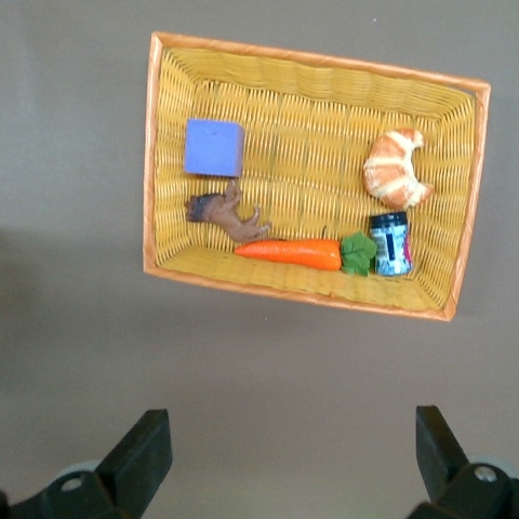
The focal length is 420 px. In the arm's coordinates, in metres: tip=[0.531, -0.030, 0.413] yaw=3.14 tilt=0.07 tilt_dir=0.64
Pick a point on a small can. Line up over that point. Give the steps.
Small can: pixel (388, 227)
Going straight down, the gripper lands at: (327, 261)
Offset right in the picture ≈ 0.076 m
Offset up in the picture ≈ 0.043 m
Picture right, in the arm's axes = (cos(yaw), sin(yaw)) = (cos(3.14), sin(3.14)) = (-1.000, 0.002)
Picture up, in the arm's axes = (-sin(yaw), cos(yaw)) = (-0.002, -1.000)
Move = offset right * picture right + offset up * picture up = 0.076 * (-1.000, 0.002) + 0.043 * (-0.002, -1.000) = (-0.076, -0.043) m
Target = tip + move = (0.531, -0.030) + (-0.076, -0.043) = (0.455, -0.073) m
Distance to move = sqrt((-0.076)^2 + (-0.043)^2) = 0.087 m
Already lined up (within 0.02 m)? 0.087 >= 0.02, so no
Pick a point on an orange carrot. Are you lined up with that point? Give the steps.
Orange carrot: pixel (318, 253)
Going straight down, the gripper lands at: (327, 261)
Offset right in the picture ≈ -0.012 m
Offset up in the picture ≈ 0.010 m
Picture right, in the arm's axes = (cos(yaw), sin(yaw)) = (cos(3.14), sin(3.14)) = (-1.000, 0.002)
Picture up, in the arm's axes = (-sin(yaw), cos(yaw)) = (-0.002, -1.000)
Move = offset right * picture right + offset up * picture up = -0.012 * (-1.000, 0.002) + 0.010 * (-0.002, -1.000) = (0.012, -0.010) m
Target = tip + move = (0.531, -0.030) + (0.012, -0.010) = (0.543, -0.040) m
Distance to move = sqrt(0.012^2 + (-0.010)^2) = 0.016 m
Lined up (within 0.02 m)? 0.016 < 0.02, so yes
